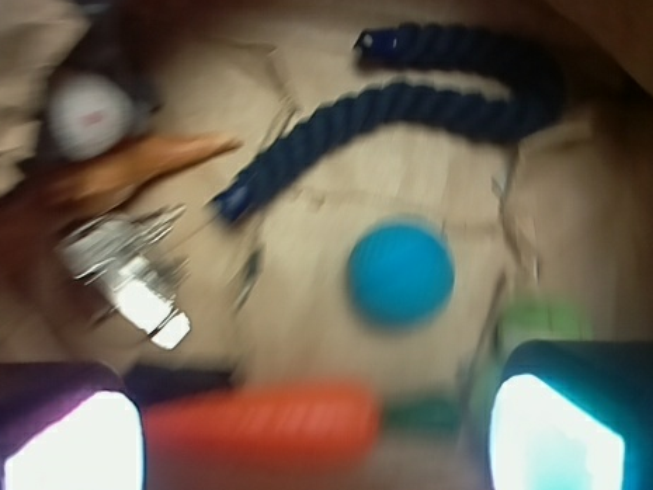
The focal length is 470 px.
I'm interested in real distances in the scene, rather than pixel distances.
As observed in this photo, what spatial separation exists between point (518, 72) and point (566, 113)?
0.026 metres

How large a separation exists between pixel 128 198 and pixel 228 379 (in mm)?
85

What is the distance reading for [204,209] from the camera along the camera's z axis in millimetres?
190

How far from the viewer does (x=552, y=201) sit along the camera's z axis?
0.197 meters

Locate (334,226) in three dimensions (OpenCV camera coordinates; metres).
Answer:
(0.004, -0.008, 0.194)

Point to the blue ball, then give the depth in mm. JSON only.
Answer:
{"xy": [400, 273], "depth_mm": 172}

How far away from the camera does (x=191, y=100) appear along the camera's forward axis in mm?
191

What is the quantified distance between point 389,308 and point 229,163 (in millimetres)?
88

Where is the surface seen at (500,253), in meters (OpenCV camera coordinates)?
(0.072, 0.004, 0.195)

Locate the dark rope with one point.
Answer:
[429,107]

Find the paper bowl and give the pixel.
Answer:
[652,9]

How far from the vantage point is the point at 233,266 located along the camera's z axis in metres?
0.190

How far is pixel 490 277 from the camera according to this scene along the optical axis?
19.4cm

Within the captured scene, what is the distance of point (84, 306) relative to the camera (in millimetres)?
183

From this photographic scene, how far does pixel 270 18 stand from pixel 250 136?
5.3 cm

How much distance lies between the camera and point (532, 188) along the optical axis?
19.8 centimetres

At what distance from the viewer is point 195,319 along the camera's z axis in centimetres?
18.7

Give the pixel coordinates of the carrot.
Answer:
[260, 423]
